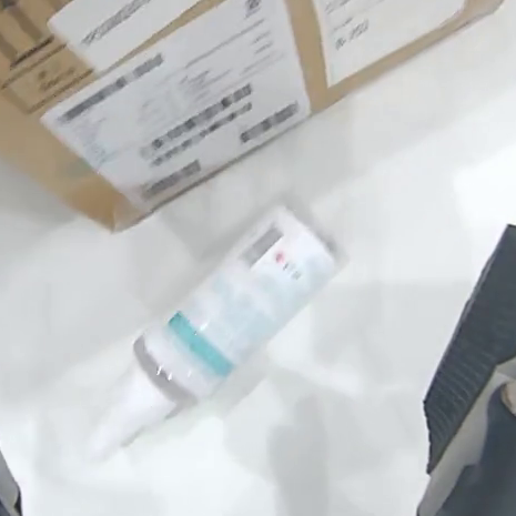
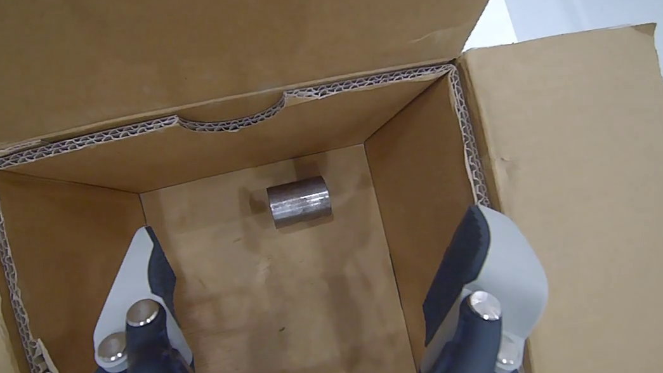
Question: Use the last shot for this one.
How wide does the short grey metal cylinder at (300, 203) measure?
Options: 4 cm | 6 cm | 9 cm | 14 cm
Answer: 4 cm

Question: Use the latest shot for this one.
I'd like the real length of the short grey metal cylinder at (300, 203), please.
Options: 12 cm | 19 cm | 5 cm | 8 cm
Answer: 5 cm

